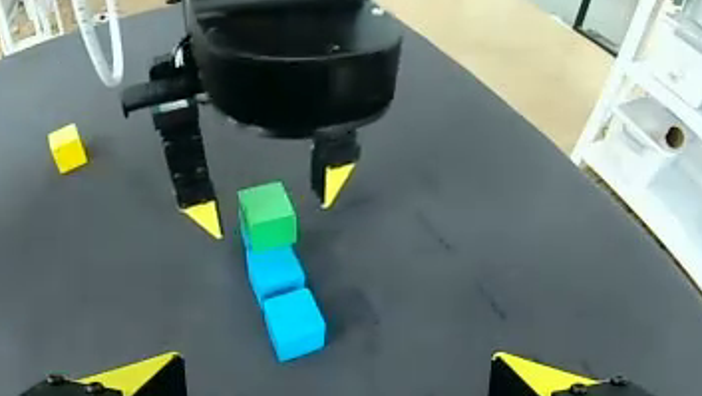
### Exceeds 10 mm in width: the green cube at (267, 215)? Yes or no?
yes

